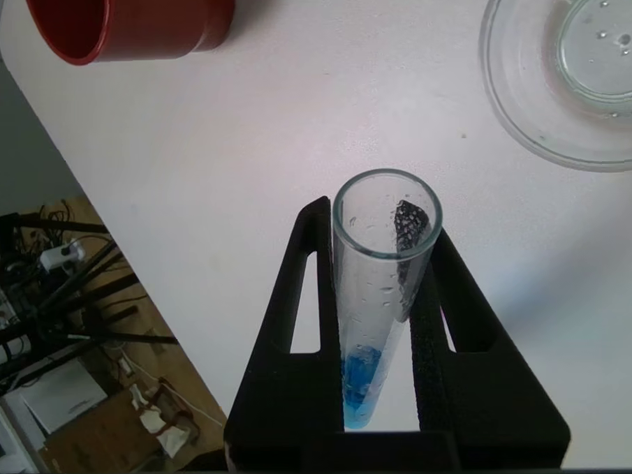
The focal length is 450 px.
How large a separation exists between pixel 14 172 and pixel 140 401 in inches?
72.22

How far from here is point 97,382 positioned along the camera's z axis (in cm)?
254.0

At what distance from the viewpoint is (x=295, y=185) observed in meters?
0.302

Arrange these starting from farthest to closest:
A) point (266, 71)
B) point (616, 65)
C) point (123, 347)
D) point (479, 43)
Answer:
point (123, 347)
point (266, 71)
point (479, 43)
point (616, 65)

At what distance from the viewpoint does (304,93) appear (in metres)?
0.275

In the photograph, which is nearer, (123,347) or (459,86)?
(459,86)

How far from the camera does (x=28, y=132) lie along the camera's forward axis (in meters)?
0.656

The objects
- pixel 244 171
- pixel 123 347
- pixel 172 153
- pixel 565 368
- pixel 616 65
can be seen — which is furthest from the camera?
pixel 123 347

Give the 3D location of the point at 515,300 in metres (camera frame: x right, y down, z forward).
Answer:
(0.106, 0.034, 0.236)

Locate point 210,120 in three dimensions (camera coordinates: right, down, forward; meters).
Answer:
(-0.077, -0.086, 0.331)

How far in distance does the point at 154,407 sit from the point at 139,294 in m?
0.576

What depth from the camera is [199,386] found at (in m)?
2.121

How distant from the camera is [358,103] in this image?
25.5 cm

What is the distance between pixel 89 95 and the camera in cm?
41.4

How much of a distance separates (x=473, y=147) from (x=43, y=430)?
265.2 centimetres

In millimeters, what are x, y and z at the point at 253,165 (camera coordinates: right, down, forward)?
(-44, -50, 319)

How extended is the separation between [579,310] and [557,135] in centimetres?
8.7

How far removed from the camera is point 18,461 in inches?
89.69

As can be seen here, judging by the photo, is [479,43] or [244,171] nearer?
[479,43]

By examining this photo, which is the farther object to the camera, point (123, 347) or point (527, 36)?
point (123, 347)

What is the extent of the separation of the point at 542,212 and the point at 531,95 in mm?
55

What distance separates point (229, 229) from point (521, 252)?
0.712 feet

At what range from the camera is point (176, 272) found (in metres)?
0.421
